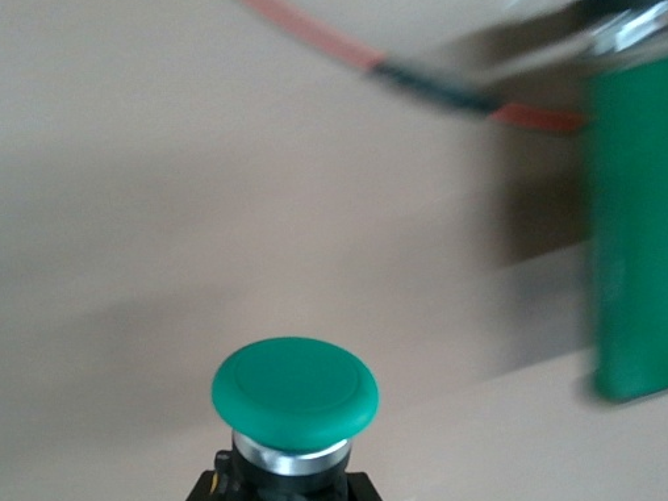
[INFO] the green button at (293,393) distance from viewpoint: 4.5in
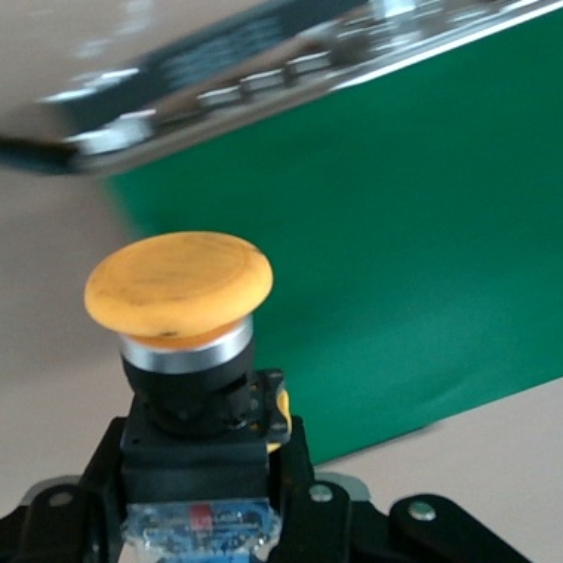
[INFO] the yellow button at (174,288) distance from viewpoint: 4.4in
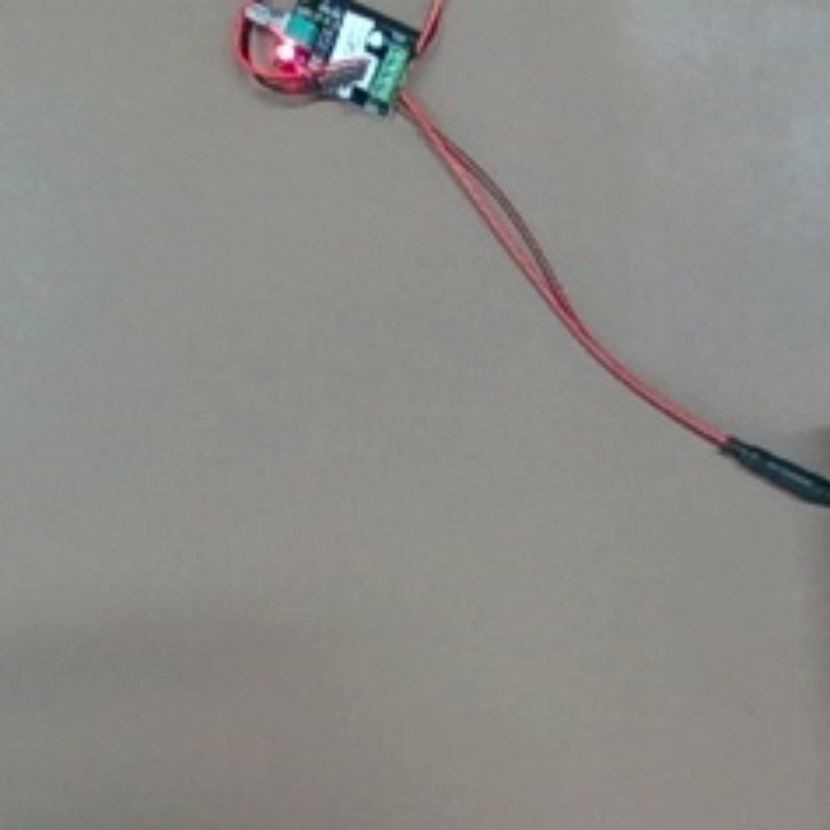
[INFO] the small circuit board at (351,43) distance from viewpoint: 20.6in
